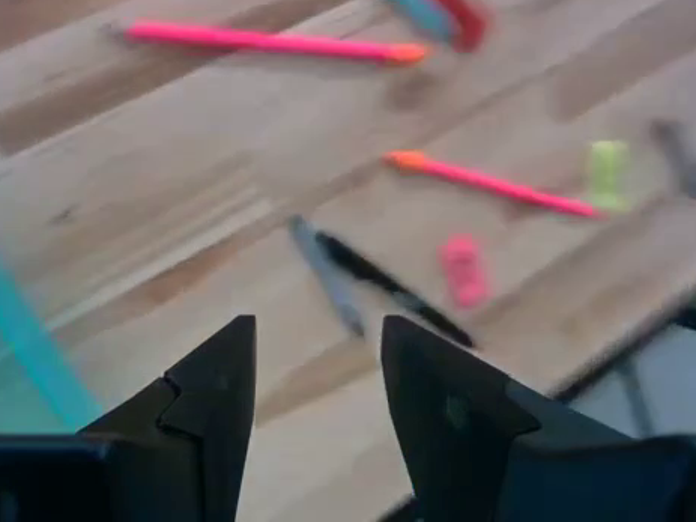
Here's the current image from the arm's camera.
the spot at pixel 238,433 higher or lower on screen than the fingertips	lower
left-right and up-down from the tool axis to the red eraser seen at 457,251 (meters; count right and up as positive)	0.106, -0.054
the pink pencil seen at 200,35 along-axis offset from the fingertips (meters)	0.184
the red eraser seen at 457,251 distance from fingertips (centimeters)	24.3
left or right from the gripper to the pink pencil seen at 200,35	left
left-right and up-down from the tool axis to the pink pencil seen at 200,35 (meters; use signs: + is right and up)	-0.054, 0.077
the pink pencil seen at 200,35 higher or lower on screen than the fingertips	higher
